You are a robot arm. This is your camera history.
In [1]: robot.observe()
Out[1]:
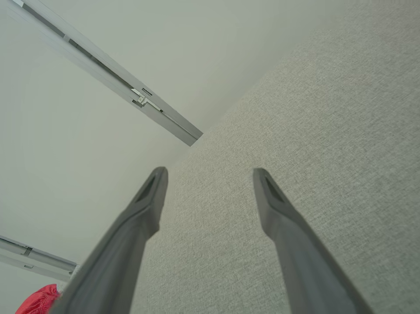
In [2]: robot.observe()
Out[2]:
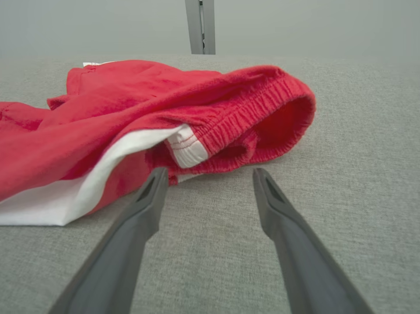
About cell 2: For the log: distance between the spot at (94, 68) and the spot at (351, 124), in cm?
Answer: Roughly 30.6 centimeters.
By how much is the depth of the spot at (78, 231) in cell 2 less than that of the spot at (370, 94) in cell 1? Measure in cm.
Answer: 6.4 centimeters.
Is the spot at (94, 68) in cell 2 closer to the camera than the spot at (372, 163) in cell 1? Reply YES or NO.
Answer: NO.
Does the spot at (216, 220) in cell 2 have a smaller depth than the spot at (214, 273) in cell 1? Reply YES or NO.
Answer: YES.
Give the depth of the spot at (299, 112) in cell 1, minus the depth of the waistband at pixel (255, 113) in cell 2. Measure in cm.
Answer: 13.4 centimeters.
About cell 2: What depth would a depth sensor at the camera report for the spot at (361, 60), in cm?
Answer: Roughly 30.9 centimeters.
